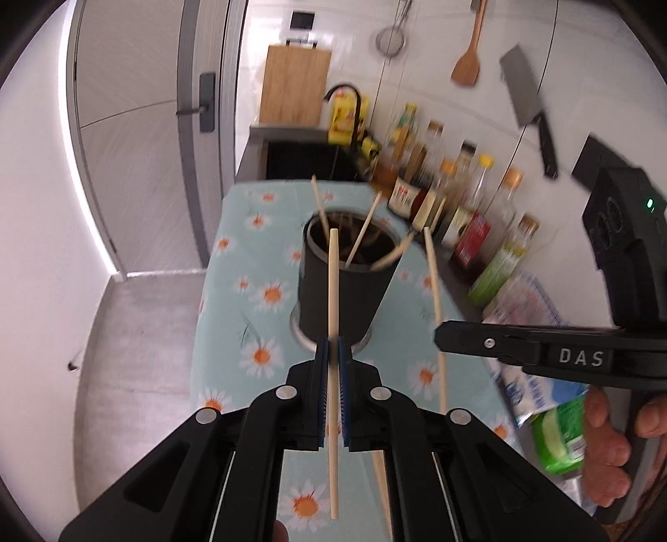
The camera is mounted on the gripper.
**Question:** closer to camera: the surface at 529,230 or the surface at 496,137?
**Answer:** the surface at 529,230

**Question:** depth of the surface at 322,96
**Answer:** approximately 877 millimetres

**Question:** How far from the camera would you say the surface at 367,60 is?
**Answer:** approximately 781 millimetres

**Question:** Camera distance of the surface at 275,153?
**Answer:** approximately 954 millimetres

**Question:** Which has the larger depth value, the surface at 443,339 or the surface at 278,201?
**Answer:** the surface at 278,201

